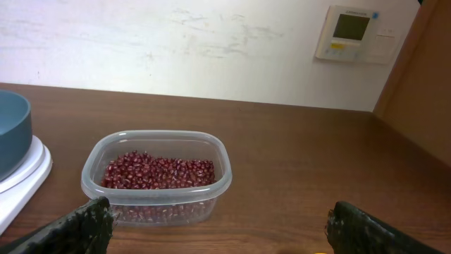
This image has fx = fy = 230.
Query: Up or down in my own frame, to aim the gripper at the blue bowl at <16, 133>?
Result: down
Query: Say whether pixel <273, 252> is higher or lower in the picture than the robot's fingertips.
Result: lower
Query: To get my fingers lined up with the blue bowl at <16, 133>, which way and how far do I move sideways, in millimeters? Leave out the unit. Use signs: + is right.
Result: -219
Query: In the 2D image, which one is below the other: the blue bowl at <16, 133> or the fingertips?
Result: the fingertips
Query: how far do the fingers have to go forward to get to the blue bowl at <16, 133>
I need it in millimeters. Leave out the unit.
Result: 141
